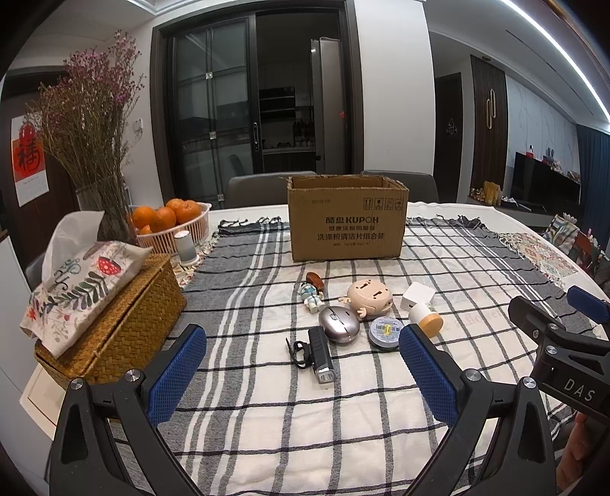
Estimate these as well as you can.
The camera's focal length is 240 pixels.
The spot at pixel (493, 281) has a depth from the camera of 14.6 inches.
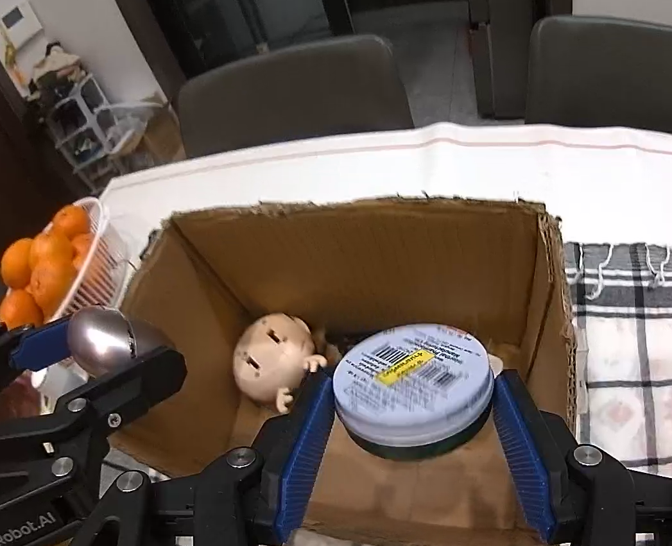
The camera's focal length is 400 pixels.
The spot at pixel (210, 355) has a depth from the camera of 11.2 inches.
